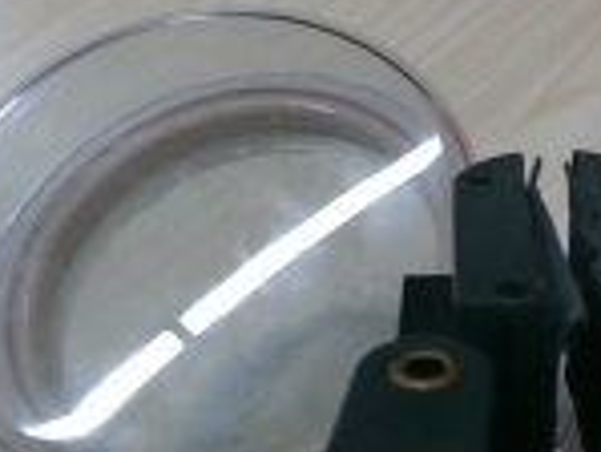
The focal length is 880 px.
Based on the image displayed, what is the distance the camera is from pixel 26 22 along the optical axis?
12.45 inches

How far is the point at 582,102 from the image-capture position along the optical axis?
0.819ft

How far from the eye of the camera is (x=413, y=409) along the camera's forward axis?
0.069 metres

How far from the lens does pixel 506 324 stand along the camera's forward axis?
3.10 inches

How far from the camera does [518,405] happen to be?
79 millimetres

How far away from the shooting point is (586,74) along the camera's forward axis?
0.835ft

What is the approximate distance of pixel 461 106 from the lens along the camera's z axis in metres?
0.259

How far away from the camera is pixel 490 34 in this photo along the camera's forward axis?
0.271 meters

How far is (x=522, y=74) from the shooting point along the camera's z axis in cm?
26.0
